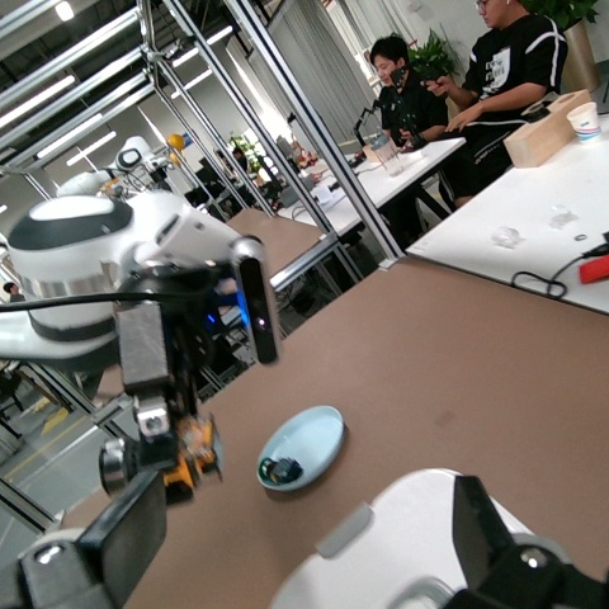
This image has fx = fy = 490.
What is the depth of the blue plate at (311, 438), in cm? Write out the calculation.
Actual size ≈ 18.1 cm
Edge pixels: (264, 486), (339, 412)
Apparent size = √((339 - 264)² + (486 - 412)²) = 105 px
Depth = focal length · actual size / apparent size = 490 · 18.1 / 105 = 84.5 cm
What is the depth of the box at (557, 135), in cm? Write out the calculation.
Actual size ≈ 9.7 cm
Edge pixels: (544, 118), (565, 145)
Apparent size = √((565 - 544)² + (145 - 118)²) = 34 px
Depth = focal length · actual size / apparent size = 490 · 9.7 / 34 = 139.8 cm
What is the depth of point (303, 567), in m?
0.45
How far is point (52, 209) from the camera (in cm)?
40.9
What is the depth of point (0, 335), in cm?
43.4
